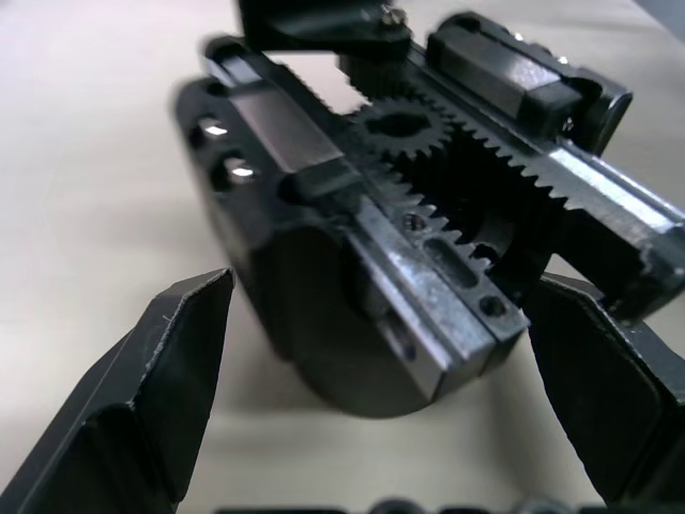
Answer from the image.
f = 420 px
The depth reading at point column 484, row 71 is seventy-three millimetres.
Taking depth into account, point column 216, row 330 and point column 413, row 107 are fifty-six millimetres apart.
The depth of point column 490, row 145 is sixty-nine millimetres.
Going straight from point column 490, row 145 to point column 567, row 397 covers forty-nine millimetres.
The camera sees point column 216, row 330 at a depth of eighty-four millimetres.
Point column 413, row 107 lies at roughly seventy-five millimetres from the camera.
